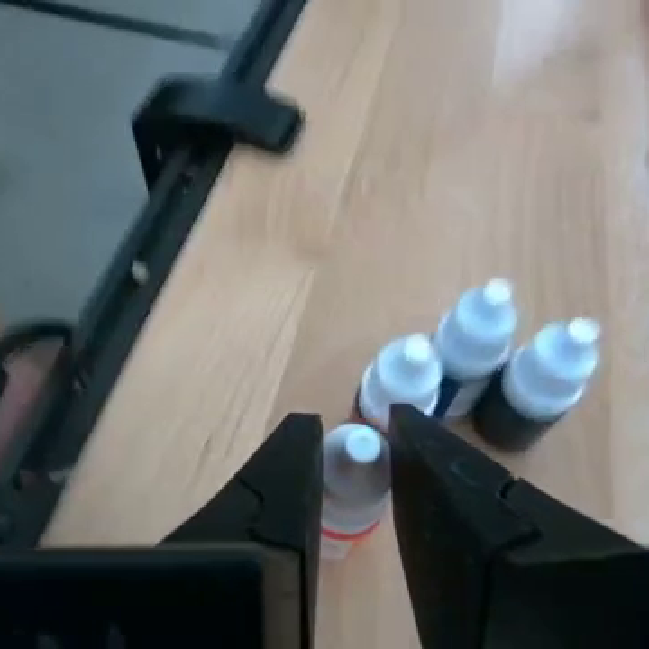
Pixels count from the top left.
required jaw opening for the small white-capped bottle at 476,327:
1.7 cm
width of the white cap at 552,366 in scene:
1.5 cm
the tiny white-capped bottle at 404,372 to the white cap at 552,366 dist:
3.6 cm
